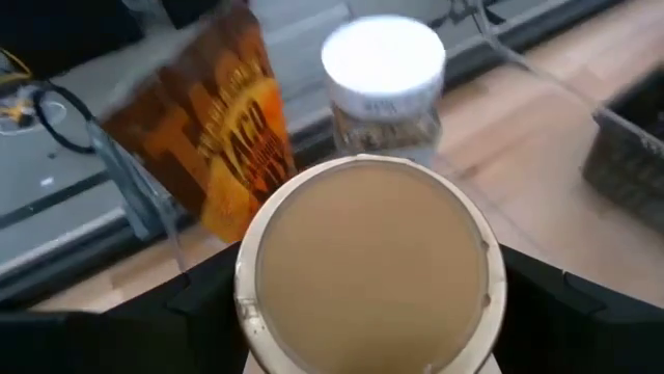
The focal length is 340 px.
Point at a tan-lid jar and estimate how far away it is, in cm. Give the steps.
Pixel: (363, 261)
Edges: (236, 263), (503, 263)
Size in pixels = 503 - 236 = 267 px
Actual size ≈ 5.9 cm
Depth = focal length * actual size / size in pixels = 340 * 5.9 / 267 = 7.5 cm
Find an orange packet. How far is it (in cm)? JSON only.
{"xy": [223, 136], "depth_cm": 13.0}
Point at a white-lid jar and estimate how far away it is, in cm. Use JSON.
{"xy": [384, 77], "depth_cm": 11.5}
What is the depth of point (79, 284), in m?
0.202
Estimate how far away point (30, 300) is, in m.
0.193
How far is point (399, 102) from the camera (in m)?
0.115
